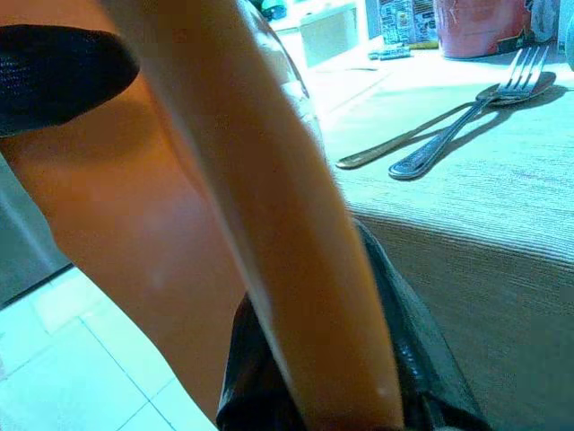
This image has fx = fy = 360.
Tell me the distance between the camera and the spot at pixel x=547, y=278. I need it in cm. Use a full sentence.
The spot at pixel x=547, y=278 sits 14.4 cm from the camera.
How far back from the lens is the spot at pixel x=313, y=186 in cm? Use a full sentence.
The distance between the lens and the spot at pixel x=313, y=186 is 6.3 cm.
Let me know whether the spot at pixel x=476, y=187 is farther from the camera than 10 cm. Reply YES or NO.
YES
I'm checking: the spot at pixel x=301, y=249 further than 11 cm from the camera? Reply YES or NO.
NO
